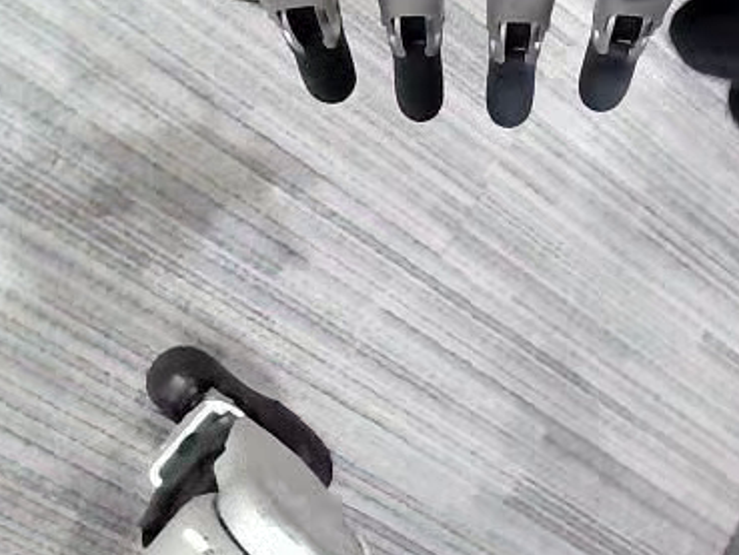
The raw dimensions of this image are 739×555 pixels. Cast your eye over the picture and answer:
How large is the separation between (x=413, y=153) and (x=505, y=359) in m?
0.23

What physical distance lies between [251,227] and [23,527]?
299 mm

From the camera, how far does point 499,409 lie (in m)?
0.60

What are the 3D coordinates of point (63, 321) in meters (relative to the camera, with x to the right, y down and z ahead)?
(-0.249, 0.036, 0.573)

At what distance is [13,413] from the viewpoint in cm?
56.5

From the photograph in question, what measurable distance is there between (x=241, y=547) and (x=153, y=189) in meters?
0.39

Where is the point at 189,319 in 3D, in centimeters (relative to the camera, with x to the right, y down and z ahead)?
(-15.4, 3.6, 58.2)

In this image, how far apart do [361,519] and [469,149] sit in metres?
0.37

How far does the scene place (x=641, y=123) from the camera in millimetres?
632

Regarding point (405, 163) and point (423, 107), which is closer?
point (423, 107)

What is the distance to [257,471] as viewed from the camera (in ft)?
1.00

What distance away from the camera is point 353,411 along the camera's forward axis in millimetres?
593

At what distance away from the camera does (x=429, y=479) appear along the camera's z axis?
1.954 feet

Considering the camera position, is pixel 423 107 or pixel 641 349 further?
pixel 641 349

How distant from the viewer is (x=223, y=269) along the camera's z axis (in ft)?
1.93

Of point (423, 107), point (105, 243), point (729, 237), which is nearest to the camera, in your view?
point (423, 107)

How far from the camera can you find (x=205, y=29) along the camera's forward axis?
0.59 metres

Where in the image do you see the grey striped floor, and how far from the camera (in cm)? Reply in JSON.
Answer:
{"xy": [133, 221], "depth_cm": 58.2}
